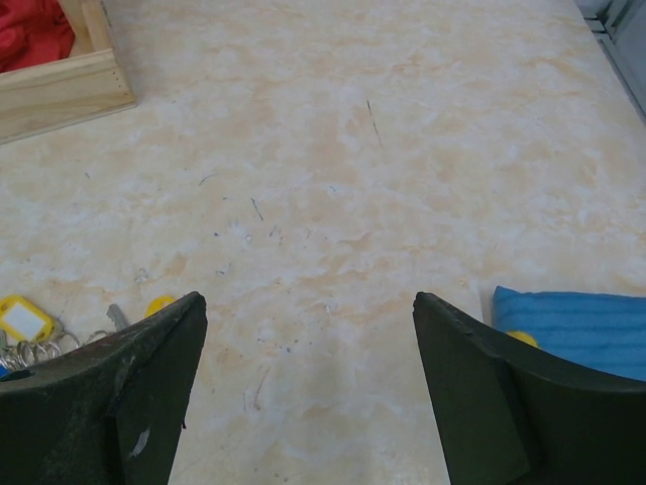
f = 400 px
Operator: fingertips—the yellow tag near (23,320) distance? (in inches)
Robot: 9.3
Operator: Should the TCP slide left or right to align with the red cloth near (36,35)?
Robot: left
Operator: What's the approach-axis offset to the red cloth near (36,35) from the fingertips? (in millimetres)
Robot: 318
